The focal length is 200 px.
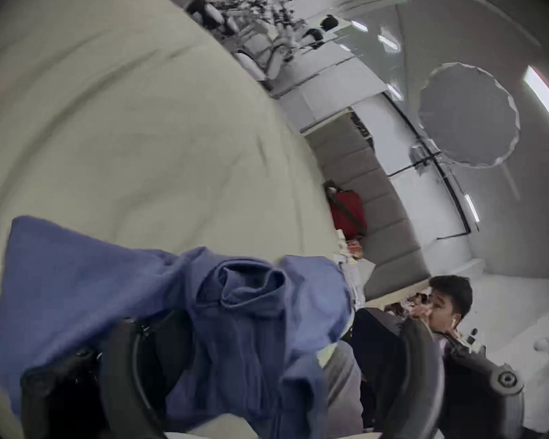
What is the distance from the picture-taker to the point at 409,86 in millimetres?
5351

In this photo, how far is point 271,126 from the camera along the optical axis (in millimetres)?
606

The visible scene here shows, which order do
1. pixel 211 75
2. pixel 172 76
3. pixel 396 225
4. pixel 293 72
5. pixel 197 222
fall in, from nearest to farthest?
pixel 197 222 < pixel 172 76 < pixel 211 75 < pixel 396 225 < pixel 293 72

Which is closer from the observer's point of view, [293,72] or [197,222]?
[197,222]

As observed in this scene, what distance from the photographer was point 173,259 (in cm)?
13.4

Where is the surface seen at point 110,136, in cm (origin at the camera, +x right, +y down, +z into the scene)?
(-13.6, -7.0, 11.5)

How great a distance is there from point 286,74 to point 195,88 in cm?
379.8

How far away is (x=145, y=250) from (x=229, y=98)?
39.3cm

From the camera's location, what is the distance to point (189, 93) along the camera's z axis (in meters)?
0.242

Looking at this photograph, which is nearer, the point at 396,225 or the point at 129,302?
the point at 129,302

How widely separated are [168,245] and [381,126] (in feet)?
25.537

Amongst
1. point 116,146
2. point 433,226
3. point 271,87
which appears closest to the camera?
point 116,146

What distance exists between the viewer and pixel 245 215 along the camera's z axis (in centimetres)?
26.0

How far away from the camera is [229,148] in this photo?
0.293 meters

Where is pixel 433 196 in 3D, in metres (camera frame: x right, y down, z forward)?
(5.287, -0.784, 5.081)

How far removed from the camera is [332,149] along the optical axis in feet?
3.725

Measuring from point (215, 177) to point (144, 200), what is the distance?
10.9cm

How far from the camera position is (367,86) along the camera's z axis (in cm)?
221.9

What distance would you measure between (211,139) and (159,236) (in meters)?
0.174

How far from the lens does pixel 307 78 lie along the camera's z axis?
2.766 m

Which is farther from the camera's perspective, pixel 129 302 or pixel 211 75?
pixel 211 75

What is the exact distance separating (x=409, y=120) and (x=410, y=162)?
163.8 centimetres

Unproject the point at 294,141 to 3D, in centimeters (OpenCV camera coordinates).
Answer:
(9.0, -35.6, 84.4)
